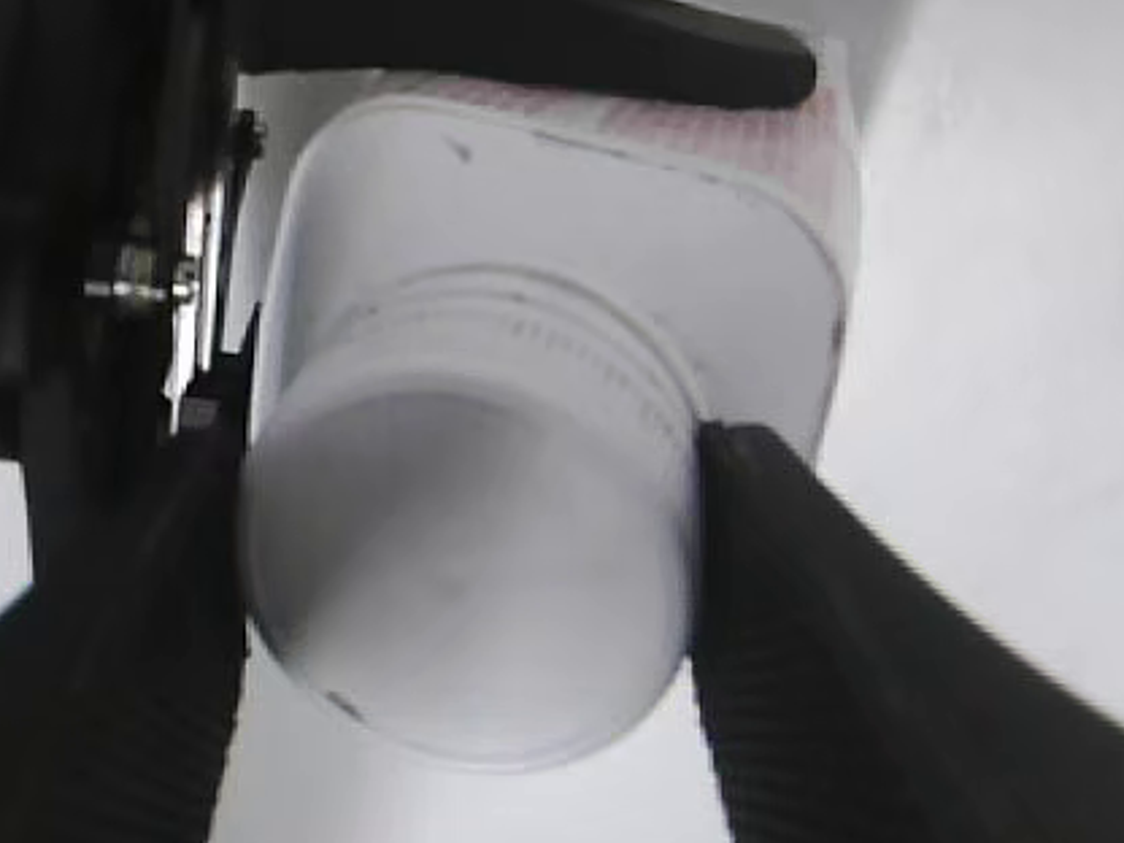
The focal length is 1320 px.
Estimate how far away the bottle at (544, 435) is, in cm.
13.4
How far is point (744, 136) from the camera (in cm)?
14.7
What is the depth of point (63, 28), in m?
0.148
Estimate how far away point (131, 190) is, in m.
0.158
